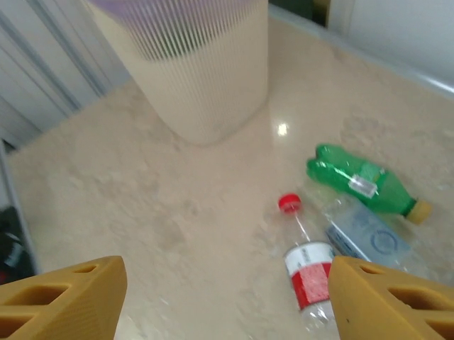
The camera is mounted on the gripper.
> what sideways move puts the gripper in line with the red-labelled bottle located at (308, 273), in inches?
Estimate: 3.5 inches right.
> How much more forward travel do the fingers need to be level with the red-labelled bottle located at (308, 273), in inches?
About 6.1 inches.
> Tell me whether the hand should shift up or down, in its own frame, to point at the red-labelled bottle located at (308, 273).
Shift down.
